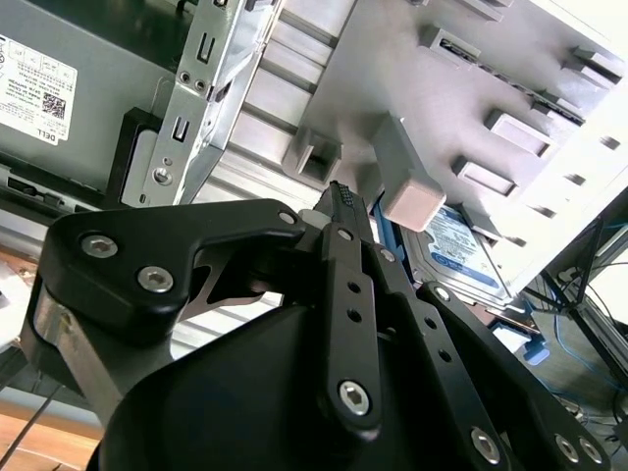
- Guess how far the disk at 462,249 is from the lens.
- 302 millimeters.
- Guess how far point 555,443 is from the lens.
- 76 millimeters.
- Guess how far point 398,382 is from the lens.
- 81 millimeters.
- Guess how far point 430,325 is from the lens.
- 95 millimeters.
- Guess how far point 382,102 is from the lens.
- 326 millimeters.
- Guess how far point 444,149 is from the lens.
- 345 millimeters.
